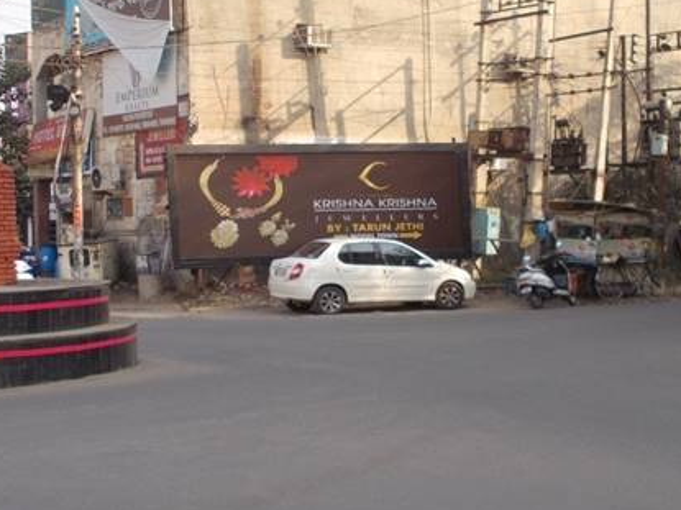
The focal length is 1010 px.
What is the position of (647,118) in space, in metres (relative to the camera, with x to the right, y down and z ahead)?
(8.51, -3.79, 28.11)

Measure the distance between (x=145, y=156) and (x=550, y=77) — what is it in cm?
1088

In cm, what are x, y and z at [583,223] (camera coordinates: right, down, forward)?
(575, -75, 2400)

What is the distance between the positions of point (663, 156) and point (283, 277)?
13.1 metres

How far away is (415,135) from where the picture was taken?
90.8 ft

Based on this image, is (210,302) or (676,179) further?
(676,179)

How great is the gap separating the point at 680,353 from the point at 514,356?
2176 millimetres

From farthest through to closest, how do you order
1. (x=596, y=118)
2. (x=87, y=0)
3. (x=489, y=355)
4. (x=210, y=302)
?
(x=596, y=118) → (x=87, y=0) → (x=210, y=302) → (x=489, y=355)

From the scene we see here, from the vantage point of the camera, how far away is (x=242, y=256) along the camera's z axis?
23.3 m

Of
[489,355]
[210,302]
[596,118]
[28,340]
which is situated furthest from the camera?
[596,118]

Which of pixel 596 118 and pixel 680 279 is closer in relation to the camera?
pixel 680 279

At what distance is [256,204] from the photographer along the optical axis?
2349 centimetres

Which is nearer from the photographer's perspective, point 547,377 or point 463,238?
point 547,377

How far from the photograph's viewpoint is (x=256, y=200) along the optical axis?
77.1 feet

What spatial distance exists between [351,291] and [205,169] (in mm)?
5345

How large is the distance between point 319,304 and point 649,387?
1026 centimetres

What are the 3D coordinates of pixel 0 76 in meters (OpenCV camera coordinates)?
(-10.46, -5.52, 30.81)

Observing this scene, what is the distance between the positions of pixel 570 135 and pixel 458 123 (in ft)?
12.5

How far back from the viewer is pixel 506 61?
28.2m

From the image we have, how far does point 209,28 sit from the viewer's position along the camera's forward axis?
79.8 feet

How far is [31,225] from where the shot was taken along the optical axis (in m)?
32.2

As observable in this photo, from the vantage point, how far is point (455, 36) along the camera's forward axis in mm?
28423

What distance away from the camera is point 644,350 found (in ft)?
42.6
